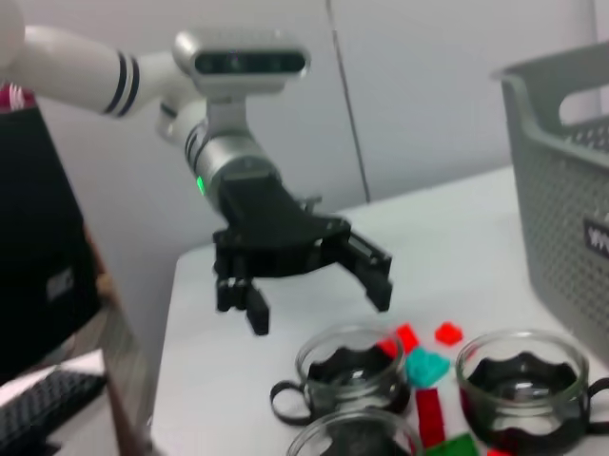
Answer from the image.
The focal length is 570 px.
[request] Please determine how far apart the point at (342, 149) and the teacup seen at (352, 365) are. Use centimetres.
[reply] 48.3 cm.
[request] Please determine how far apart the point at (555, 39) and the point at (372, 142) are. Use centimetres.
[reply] 29.3 cm.
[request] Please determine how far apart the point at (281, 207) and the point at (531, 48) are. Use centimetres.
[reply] 58.0 cm.
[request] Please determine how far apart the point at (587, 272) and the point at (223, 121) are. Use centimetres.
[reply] 30.9 cm.
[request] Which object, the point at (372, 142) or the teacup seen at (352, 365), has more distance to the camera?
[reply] The point at (372, 142).
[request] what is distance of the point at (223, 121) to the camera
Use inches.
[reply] 19.6 in.
